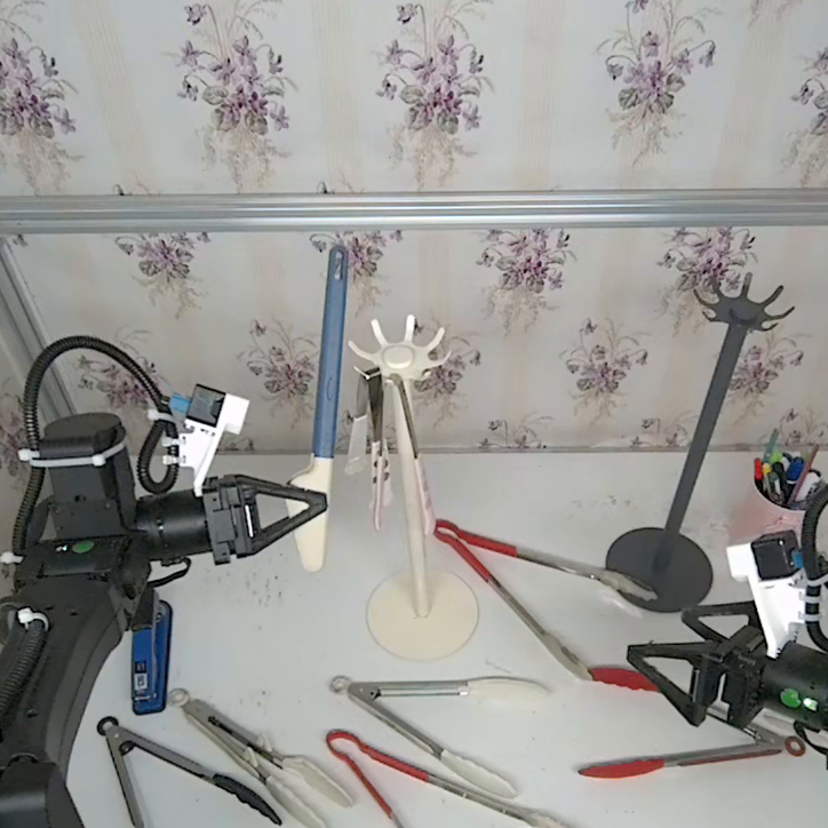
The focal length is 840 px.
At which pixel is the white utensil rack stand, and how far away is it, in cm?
(419, 621), 104.4 cm
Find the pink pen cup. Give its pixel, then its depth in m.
(781, 478), 1.044 m
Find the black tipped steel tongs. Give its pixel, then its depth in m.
(124, 735), 0.932 m
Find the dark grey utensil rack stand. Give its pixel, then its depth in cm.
(667, 568), 109.1 cm
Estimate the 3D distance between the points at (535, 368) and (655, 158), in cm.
31.4
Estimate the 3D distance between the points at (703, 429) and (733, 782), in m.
0.39
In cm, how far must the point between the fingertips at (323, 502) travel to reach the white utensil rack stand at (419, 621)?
33.6
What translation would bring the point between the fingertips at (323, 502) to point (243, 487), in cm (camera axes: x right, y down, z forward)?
-6.0, -1.1, -4.5
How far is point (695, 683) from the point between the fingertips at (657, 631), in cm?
8.7
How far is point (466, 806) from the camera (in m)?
0.90
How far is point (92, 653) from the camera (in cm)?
56.0
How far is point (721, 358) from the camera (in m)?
0.84
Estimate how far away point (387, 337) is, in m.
0.77
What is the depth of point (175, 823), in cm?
88.3
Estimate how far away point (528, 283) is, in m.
1.08
